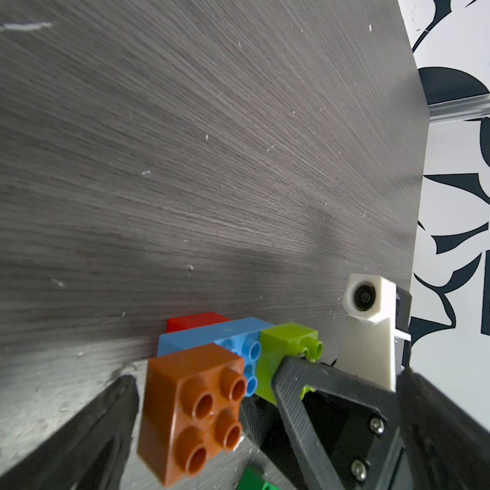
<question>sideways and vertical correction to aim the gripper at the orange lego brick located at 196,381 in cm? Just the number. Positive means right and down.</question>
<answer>(-2.2, -0.8)</answer>
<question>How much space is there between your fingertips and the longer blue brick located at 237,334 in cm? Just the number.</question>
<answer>4.2</answer>
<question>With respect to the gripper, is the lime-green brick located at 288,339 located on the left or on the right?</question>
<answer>right</answer>
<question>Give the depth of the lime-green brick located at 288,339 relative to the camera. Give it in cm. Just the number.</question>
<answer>13.9</answer>
